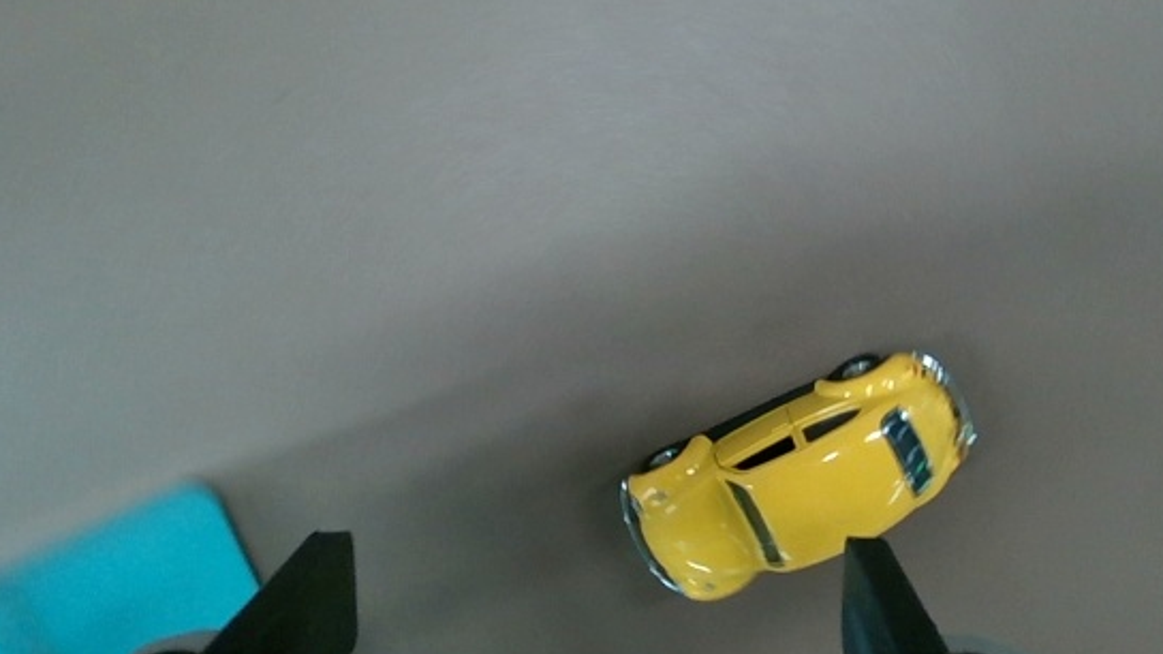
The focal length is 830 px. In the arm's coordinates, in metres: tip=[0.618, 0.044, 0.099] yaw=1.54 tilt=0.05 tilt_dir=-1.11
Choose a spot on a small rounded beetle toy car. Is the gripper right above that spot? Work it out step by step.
Small rounded beetle toy car: pixel (800, 471)
Where the gripper would land: (639, 390)
Gap right in the image ≈ 0.048 m
Gap up in the image ≈ -0.015 m
Image right, in the arm's axes = (cos(yaw), sin(yaw)) = (cos(1.54), sin(1.54)) = (0.031, 1.000)
Image up, in the arm's axes = (-sin(yaw), cos(yaw)) = (-1.000, 0.031)
Move = gap right × image right + gap up × image up = 0.048 × (0.031, 1.000) + (-0.015) × (-1.000, 0.031) = (0.016, 0.048) m
New position = tip + move = (0.618, 0.044) + (0.016, 0.048) = (0.634, 0.092) m
Distance to move = √(0.016² + 0.048²) = 0.051 m
Lined up (within 0.02 m)? 0.051 ≥ 0.02, so no
